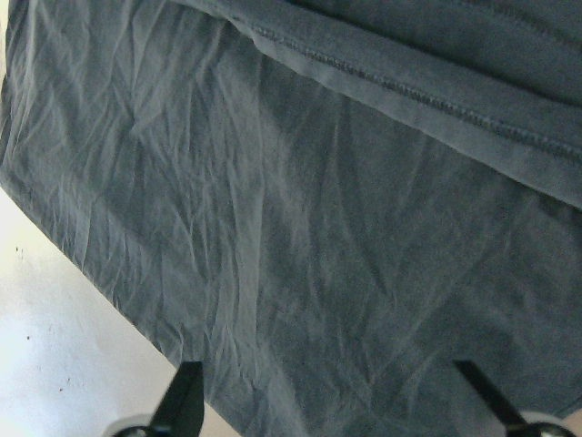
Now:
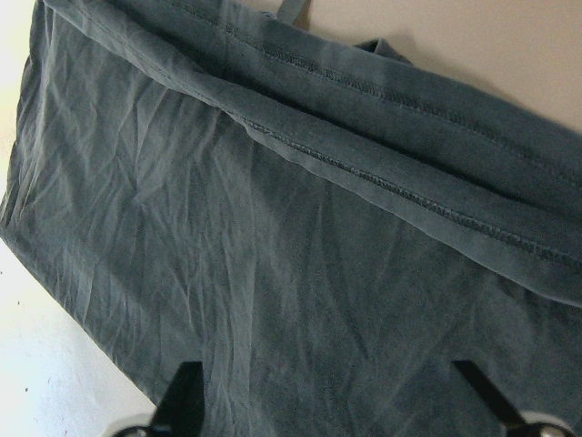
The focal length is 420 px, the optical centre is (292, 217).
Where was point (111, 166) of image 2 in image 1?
[106, 95]
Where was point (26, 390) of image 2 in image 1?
[28, 338]
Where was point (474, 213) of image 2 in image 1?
[518, 121]
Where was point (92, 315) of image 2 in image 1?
[91, 257]
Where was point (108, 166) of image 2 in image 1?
[103, 95]
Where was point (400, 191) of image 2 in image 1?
[431, 101]
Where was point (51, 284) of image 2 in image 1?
[48, 226]
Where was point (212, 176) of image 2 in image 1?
[215, 99]
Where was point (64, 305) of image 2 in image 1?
[61, 248]
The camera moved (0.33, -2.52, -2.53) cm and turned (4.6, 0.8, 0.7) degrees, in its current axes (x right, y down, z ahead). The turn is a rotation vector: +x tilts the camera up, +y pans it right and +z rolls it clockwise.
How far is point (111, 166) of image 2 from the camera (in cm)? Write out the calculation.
Match in image 1: (106, 95)
Lens distortion: small
With the camera's turn undone = (106, 95) rotated by (-4.6, -0.8, -0.7) degrees = (101, 132)
Disparity in y = 132 - 166 = -34 px
Pixels from centre = 132 - 217 = -85 px
Depth = (focal length × move down - pixels from centre × move ahead) / disparity = (420 × (-2.52) - (-85) × (-2.53)) / (-34) = (-1058.4 - 215.05) / (-34) = -1273.45 / (-34) = 37.5 cm
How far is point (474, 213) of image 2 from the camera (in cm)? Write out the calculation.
Match in image 1: (518, 121)
Lens distortion: small
With the camera's turn undone = (518, 121) rotated by (-4.6, -0.8, -0.7) degrees = (506, 154)
Disparity in y = 154 - 213 = -59 px
Pixels from centre = 154 - 217 = -63 px
Depth = (focal length × move down - pixels from centre × move ahead) / disparity = (420 × (-2.52) - (-63) × (-2.53)) / (-59) = (-1058.4 - 159.39) / (-59) = -1217.79 / (-59) = 20.6 cm
